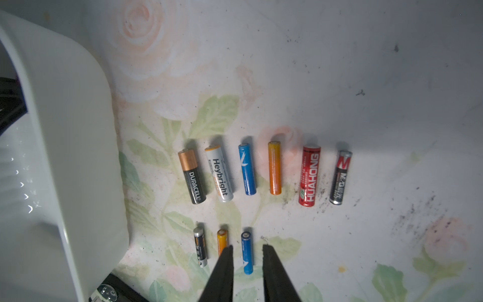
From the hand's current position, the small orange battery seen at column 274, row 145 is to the right.
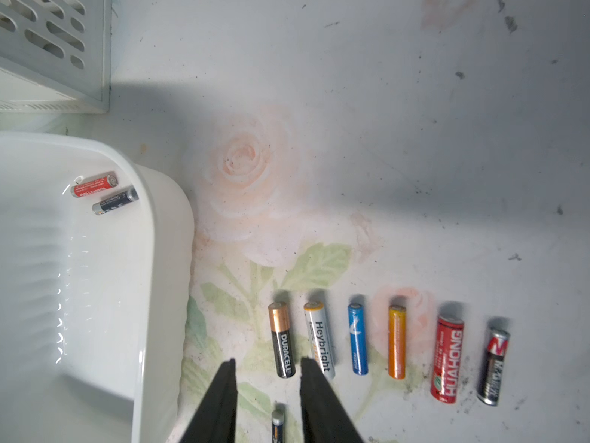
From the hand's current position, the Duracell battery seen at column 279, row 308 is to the right.
